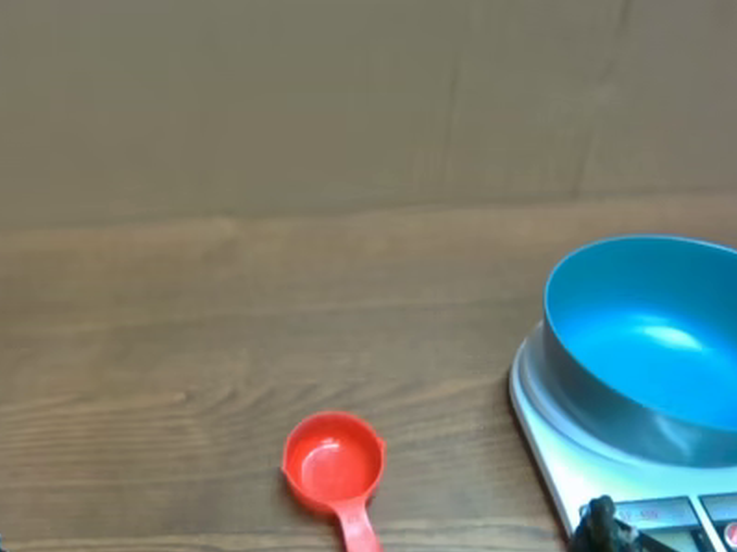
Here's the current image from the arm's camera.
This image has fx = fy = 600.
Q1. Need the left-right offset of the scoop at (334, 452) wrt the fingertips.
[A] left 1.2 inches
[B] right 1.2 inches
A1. [B]

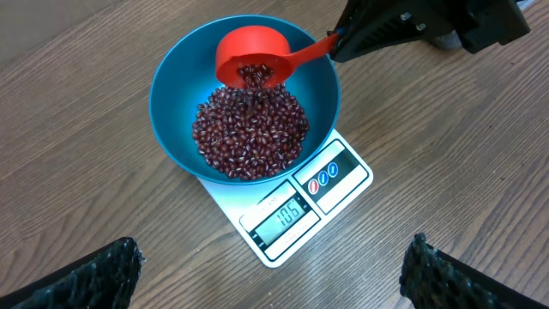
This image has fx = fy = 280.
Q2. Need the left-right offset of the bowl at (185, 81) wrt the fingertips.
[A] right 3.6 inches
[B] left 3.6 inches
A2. [B]

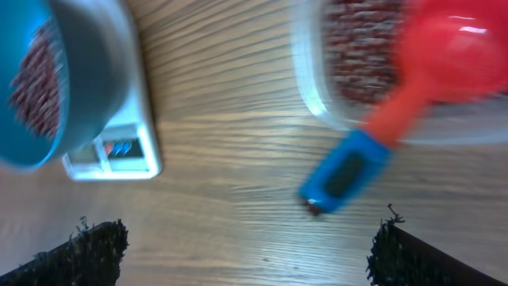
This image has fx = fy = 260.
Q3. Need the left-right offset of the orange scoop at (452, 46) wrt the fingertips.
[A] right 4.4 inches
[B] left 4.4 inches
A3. [A]

